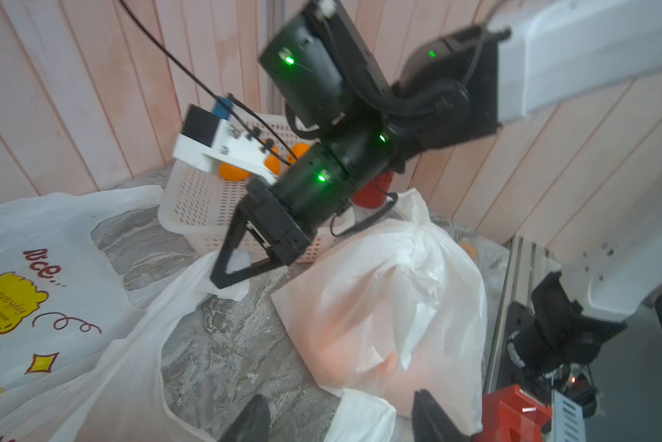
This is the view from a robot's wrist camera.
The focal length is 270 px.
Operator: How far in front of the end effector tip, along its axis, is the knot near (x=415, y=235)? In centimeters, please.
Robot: 21.0
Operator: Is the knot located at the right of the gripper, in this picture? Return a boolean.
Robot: True
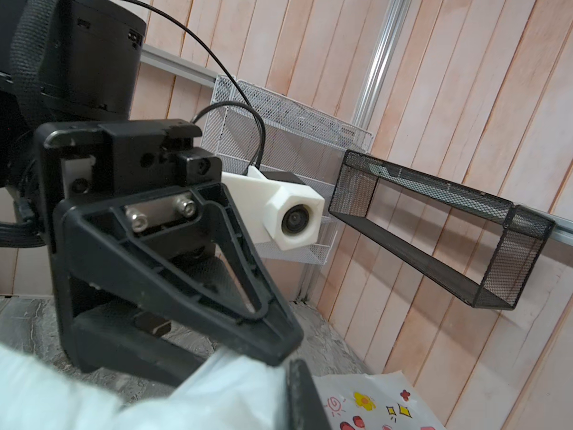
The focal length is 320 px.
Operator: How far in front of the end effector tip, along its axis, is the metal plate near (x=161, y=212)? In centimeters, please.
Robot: 5.3
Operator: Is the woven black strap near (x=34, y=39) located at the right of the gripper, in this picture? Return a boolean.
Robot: False
